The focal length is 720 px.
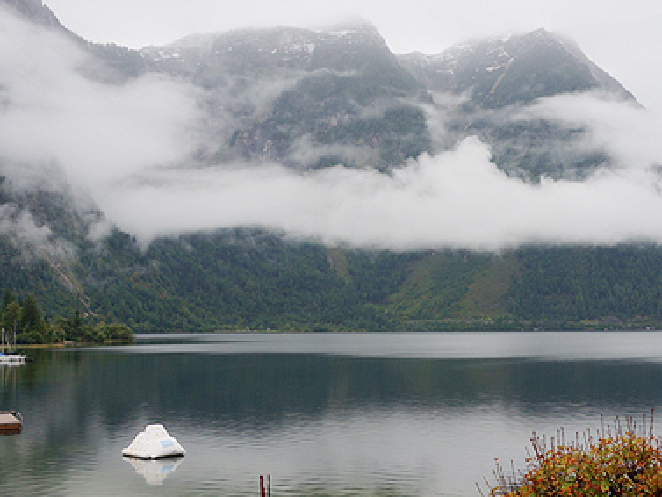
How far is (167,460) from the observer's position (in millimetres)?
58410

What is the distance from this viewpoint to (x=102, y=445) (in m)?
67.0

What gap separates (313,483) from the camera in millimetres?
48556

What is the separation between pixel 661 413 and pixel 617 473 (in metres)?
68.8

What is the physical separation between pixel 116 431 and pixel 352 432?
23.8 metres

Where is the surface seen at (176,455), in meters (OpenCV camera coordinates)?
(-12.37, 17.08, 59.62)

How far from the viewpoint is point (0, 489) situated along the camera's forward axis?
49.6 meters

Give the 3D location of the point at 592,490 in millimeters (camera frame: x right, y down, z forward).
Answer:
(5378, 5006, 13890)

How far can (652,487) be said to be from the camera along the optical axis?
13382 millimetres

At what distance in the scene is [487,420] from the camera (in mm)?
75387

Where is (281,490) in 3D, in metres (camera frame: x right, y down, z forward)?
(-3.09, 15.93, 46.66)

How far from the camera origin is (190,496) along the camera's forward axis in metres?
46.6

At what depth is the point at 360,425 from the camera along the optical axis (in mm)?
73969

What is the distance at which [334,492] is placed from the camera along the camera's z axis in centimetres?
4576

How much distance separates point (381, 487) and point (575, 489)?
34.9 metres

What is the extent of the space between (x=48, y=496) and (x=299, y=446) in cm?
2196

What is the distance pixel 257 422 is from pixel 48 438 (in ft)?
65.8
